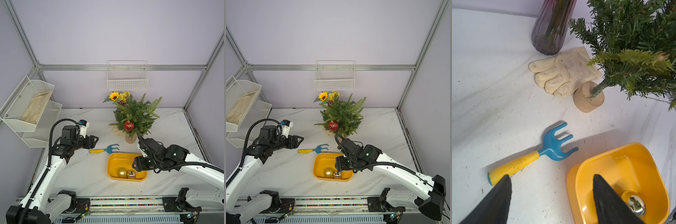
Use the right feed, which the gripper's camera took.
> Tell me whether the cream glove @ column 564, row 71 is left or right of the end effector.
My answer: right.
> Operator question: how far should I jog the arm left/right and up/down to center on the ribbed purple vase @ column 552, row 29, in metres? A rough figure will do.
Move the gripper 0.01m to the left and 0.12m up.
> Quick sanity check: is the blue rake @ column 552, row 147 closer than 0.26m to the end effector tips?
Yep
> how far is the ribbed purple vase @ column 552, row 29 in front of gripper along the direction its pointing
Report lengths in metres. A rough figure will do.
0.34m ahead.
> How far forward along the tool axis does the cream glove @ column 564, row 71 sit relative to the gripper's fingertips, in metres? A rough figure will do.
Roughly 0.34m ahead of the tips.
